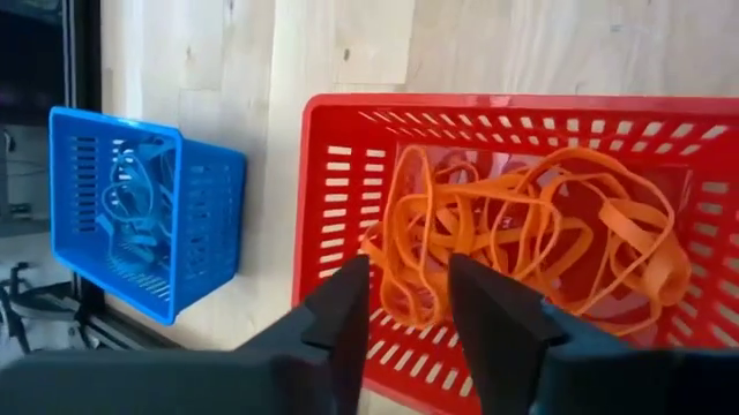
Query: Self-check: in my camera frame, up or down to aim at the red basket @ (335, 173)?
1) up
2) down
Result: 1
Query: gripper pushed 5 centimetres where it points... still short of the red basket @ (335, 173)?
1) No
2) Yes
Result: 2
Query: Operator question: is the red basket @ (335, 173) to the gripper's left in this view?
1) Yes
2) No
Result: 1
